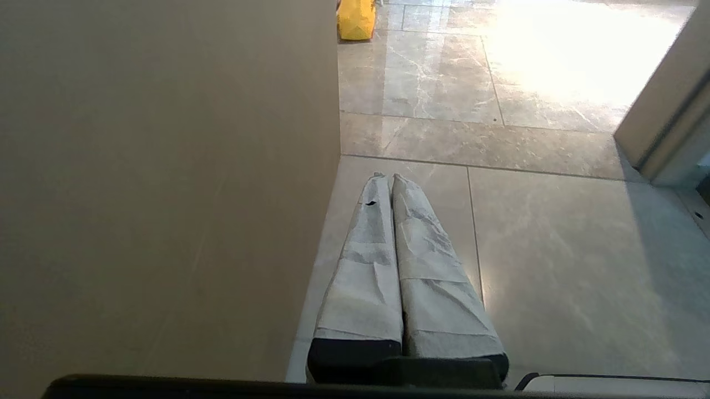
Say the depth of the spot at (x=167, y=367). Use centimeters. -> 30.8 cm
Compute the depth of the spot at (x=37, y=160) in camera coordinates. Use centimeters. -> 18.1 cm
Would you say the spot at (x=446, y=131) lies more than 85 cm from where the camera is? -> yep
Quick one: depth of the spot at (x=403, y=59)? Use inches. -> 66.4 in
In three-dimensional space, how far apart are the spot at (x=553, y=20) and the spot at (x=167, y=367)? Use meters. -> 2.490 m
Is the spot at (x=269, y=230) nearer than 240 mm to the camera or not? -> nope
